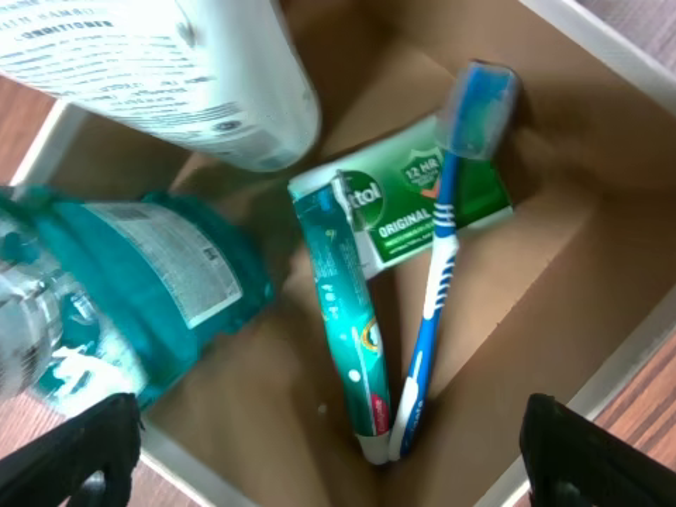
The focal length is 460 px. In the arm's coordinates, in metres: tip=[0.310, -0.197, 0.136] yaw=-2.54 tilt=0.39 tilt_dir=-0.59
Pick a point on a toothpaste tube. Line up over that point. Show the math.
Toothpaste tube: pixel (347, 324)
Spot straight below the gripper: (368, 310)
Error right in the image ≈ -0.009 m
Error up in the image ≈ -0.006 m
Image right, in the arm's axes = (cos(yaw), sin(yaw)) = (cos(-2.54), sin(-2.54)) = (-0.824, -0.566)
Image up, in the arm's axes = (-sin(yaw), cos(yaw)) = (0.566, -0.824)
Move = error right · image right + error up · image up = -0.009 · (-0.824, -0.566) + (-0.006) · (0.566, -0.824) = (0.004, 0.010) m
Target = tip + move = (0.310, -0.197) + (0.004, 0.010) = (0.314, -0.187) m
Distance to move = √(0.004² + 0.010²) = 0.011 m
Lined up to begin with (within 0.02 m)? 0.011 < 0.02, so yes
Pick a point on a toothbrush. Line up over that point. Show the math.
Toothbrush: pixel (438, 268)
Spot straight below the gripper: (368, 310)
Error right in the image ≈ 0.030 m
Error up in the image ≈ 0.019 m
Image right, in the arm's axes = (cos(yaw), sin(yaw)) = (cos(-2.54), sin(-2.54)) = (-0.824, -0.566)
Image up, in the arm's axes = (-sin(yaw), cos(yaw)) = (0.566, -0.824)
Move = error right · image right + error up · image up = 0.030 · (-0.824, -0.566) + 0.019 · (0.566, -0.824) = (-0.014, -0.033) m
Target = tip + move = (0.310, -0.197) + (-0.014, -0.033) = (0.296, -0.230) m
Distance to move = √((-0.014)² + (-0.033)²) = 0.036 m
Lined up to begin with (within 0.02 m)? 0.036 ≥ 0.02, so no
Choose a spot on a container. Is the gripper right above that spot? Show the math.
Container: pixel (586, 268)
Spot straight below the gripper: (368, 310)
Error right in the image ≈ 0.090 m
Error up in the image ≈ 0.021 m
Image right, in the arm's axes = (cos(yaw), sin(yaw)) = (cos(-2.54), sin(-2.54)) = (-0.824, -0.566)
Image up, in the arm's axes = (-sin(yaw), cos(yaw)) = (0.566, -0.824)
Move = error right · image right + error up · image up = 0.090 · (-0.824, -0.566) + 0.021 · (0.566, -0.824) = (-0.062, -0.068) m
Target = tip + move = (0.310, -0.197) + (-0.062, -0.068) = (0.248, -0.265) m
Distance to move = √((-0.062)² + (-0.068)²) = 0.092 m
Lined up (within 0.02 m)? 0.092 ≥ 0.02, so no
